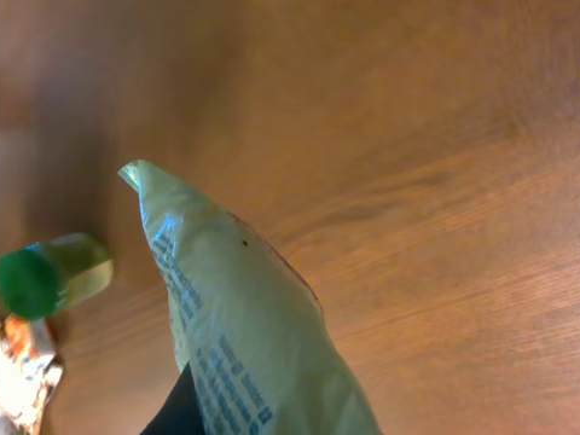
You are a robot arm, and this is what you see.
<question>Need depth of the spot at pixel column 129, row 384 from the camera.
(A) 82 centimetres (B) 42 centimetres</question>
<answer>(B)</answer>
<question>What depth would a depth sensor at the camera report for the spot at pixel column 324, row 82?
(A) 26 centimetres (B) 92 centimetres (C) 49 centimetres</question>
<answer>(A)</answer>
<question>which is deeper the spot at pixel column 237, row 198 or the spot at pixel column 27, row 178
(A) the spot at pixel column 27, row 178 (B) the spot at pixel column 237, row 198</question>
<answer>(A)</answer>
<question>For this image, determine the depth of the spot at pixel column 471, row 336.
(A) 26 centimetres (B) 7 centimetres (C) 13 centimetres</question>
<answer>(A)</answer>
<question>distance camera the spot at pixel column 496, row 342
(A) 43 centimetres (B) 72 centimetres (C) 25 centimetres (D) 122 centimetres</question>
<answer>(C)</answer>
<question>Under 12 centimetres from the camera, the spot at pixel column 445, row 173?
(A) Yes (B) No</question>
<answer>(B)</answer>
